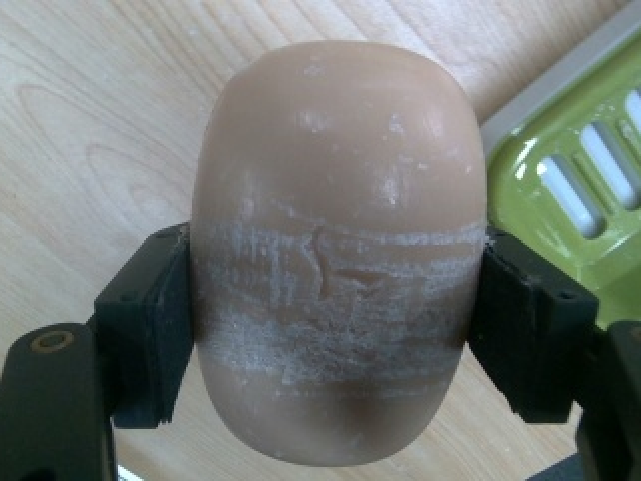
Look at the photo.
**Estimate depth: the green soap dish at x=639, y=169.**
0.168 m.

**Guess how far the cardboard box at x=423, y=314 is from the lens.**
Can't see any cardboard box.

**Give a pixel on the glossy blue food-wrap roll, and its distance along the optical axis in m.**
No glossy blue food-wrap roll in this image.

